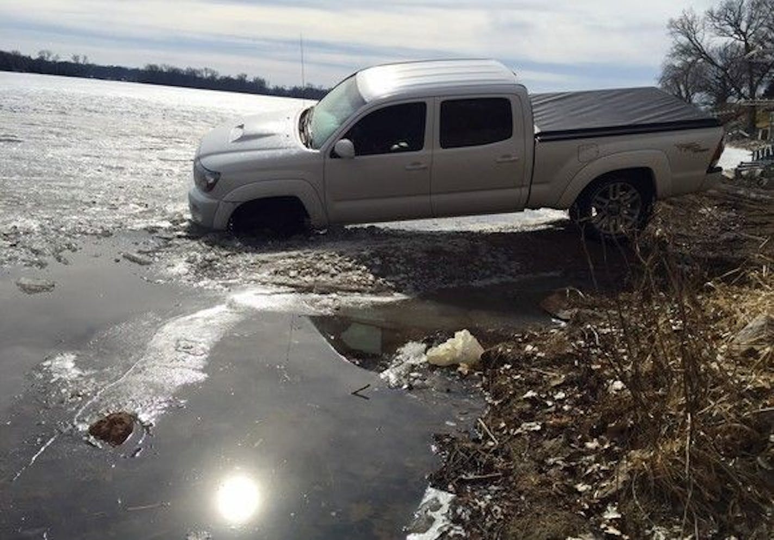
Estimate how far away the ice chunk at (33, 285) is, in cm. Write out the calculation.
Opposite edges: (16, 283), (54, 287)
Physical size ≈ 36.1 cm
Apparent size = sqrt((54 - 16)^2 + (287 - 283)^2) = 38 px
Focal length ≈ 730 px
Distance = focal length * physical size / apparent size = 730 * 36.1 / 38 = 693.5 cm
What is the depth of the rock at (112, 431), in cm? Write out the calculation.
Opposite edges: (88, 429), (133, 429)
Physical size ≈ 26.9 cm
Apparent size = 133 - 88 = 45 px
Distance = focal length * physical size / apparent size = 730 * 26.9 / 45 = 436.4 cm
